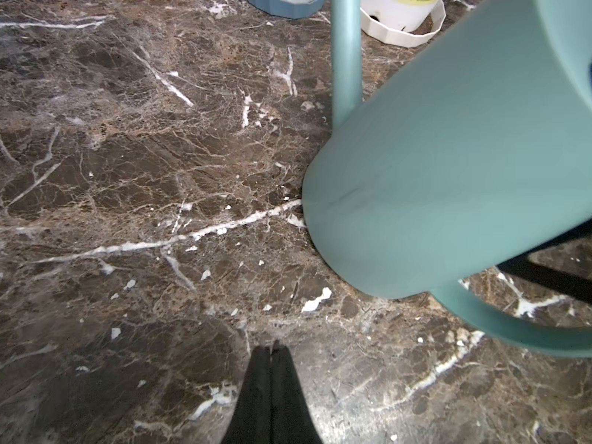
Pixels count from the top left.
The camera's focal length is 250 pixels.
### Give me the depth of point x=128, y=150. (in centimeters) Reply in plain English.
The camera's distance to point x=128, y=150 comes out to 20.5 cm.

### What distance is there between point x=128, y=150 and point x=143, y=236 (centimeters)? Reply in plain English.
Point x=128, y=150 and point x=143, y=236 sit about 7.6 cm from each other.

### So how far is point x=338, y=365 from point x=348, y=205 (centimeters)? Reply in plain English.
Measured in 3D, the distance from point x=338, y=365 to point x=348, y=205 is 11.9 cm.

